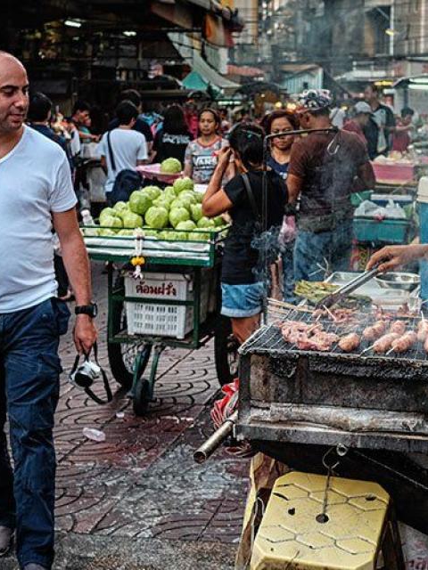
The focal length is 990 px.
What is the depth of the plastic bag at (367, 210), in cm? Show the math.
Edges: (354, 209), (382, 211)
Actual size: about 28.4 cm
Size in the image = sqrt((382 - 354)^2 + (211 - 209)^2) = 28 px
Depth = focal length * actual size / size in the image = 990 * 28.4 / 28 = 1004.1 cm
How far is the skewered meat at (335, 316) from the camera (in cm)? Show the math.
Edges: (316, 316), (354, 315)
Actual size: about 16.4 cm
Size in the image = sqrt((354 - 316)^2 + (316 - 315)^2) = 38 px
Depth = focal length * actual size / size in the image = 990 * 16.4 / 38 = 427.3 cm
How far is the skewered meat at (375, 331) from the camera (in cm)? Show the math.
Edges: (363, 340), (387, 321)
Actual size: about 11.8 cm
Size in the image = sqrt((387 - 363)^2 + (340 - 321)^2) = 31 px
Depth = focal length * actual size / size in the image = 990 * 11.8 / 31 = 376.8 cm
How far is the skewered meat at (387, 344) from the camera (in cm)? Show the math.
Edges: (373, 351), (398, 333)
Actual size: about 11.0 cm
Size in the image = sqrt((398 - 373)^2 + (351 - 333)^2) = 31 px
Depth = focal length * actual size / size in the image = 990 * 11.0 / 31 = 351.3 cm
